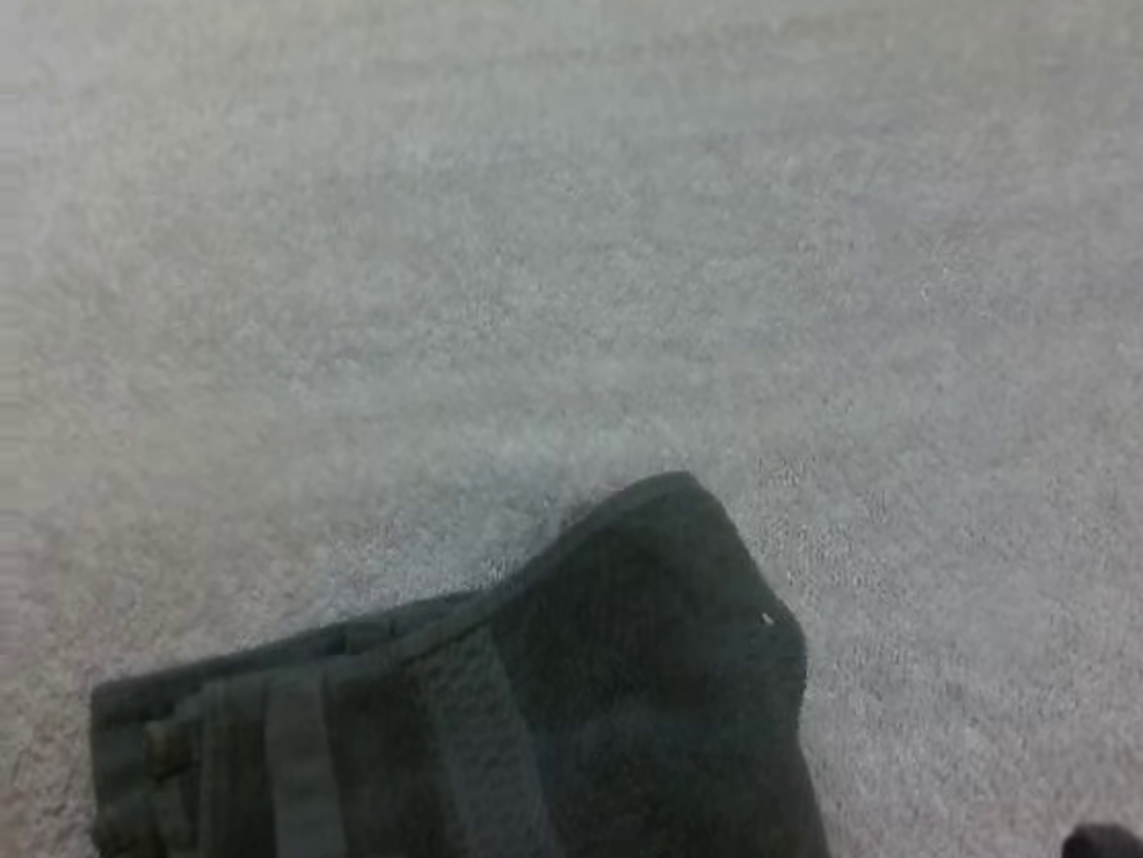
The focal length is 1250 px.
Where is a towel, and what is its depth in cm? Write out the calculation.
Pixel: (616, 711)
Edges: (93, 695), (803, 695)
Apparent size = 803 - 93 = 710 px
Real size ≈ 21.9 cm
Distance = focal length × real size / apparent size = 1250 × 21.9 / 710 = 38.6 cm
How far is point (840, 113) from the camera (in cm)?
49.7
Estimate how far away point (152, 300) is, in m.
0.447
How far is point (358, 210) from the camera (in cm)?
46.7
